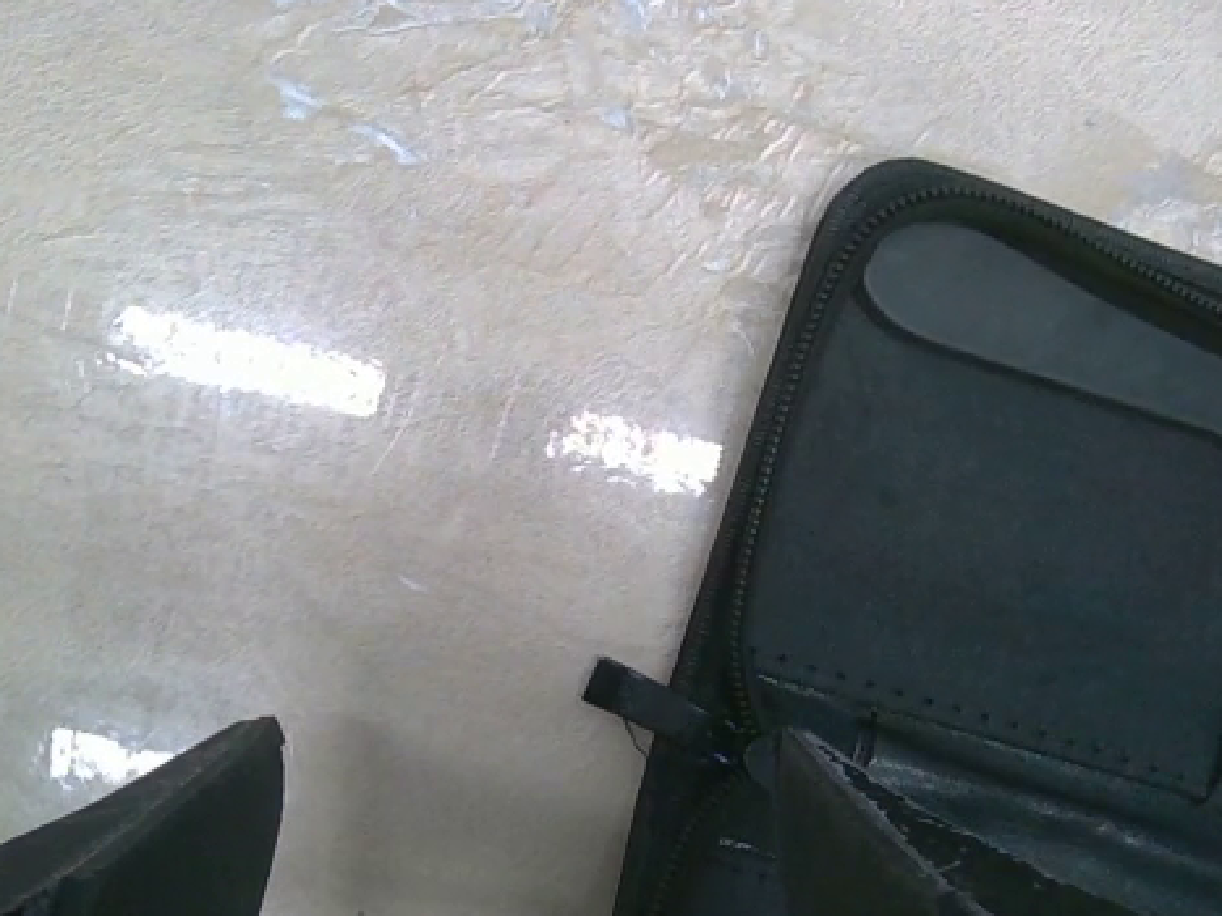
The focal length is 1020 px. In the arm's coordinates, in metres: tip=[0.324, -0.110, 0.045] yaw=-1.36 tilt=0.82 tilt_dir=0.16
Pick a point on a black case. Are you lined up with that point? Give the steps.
Black case: pixel (1008, 904)
Where the gripper would land if it went straight down: (519, 727)
Offset right in the picture ≈ 0.039 m
Offset up in the picture ≈ 0.000 m
Picture right, in the arm's axes = (cos(yaw), sin(yaw)) = (cos(-1.36), sin(-1.36)) = (0.209, -0.978)
Picture up, in the arm's axes = (-sin(yaw), cos(yaw)) = (0.978, 0.209)
Move = offset right · picture right + offset up · picture up = 0.039 · (0.209, -0.978) + 0.000 · (0.978, 0.209) = (0.008, -0.038) m
Target = tip + move = (0.324, -0.110) + (0.008, -0.038) = (0.332, -0.148) m
Distance to move = √(0.008² + (-0.038)²) = 0.039 m
Lined up (within 0.02 m)? 0.039 ≥ 0.02, so no
